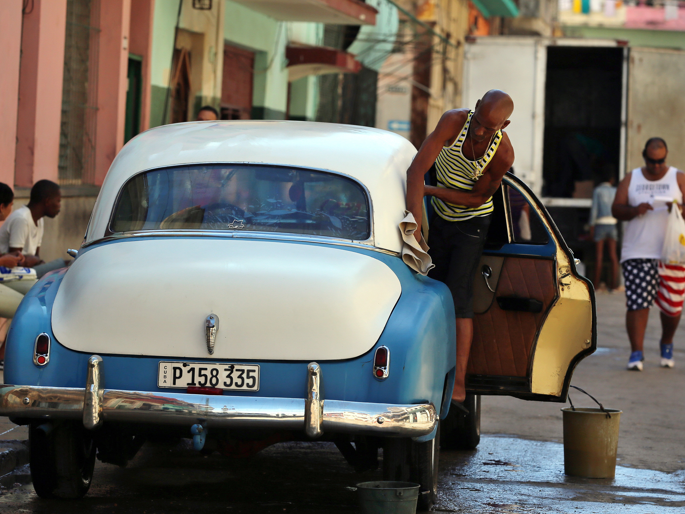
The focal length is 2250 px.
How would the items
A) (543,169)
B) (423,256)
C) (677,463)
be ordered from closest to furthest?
(423,256)
(677,463)
(543,169)

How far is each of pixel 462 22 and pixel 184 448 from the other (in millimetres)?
56069

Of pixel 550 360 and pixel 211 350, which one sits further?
pixel 550 360

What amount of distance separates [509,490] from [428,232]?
1.48 m

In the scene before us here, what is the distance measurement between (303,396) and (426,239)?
3.16 meters

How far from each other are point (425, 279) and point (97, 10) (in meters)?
15.0

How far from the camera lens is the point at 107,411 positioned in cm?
922

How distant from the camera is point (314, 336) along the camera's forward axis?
934 centimetres

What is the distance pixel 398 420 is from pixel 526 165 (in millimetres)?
25031

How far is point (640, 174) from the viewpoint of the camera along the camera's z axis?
21.0 meters

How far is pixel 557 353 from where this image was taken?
12711 mm

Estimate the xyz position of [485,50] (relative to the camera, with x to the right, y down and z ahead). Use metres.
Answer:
(2.21, -3.19, 34.80)

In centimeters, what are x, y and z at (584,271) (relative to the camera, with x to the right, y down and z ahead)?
(422, 24, 3913)

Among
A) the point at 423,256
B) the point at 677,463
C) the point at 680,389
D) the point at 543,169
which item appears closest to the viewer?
the point at 423,256

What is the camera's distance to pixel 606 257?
35976 millimetres

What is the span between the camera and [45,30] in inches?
858

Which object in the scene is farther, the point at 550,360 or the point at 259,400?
the point at 550,360

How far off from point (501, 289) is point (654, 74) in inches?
855

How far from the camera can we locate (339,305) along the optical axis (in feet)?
30.9

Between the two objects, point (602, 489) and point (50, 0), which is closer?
point (602, 489)

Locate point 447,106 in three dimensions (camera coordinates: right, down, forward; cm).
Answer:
(317, -452, 6768)

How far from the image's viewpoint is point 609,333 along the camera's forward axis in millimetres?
26528

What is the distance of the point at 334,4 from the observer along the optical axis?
3285 centimetres
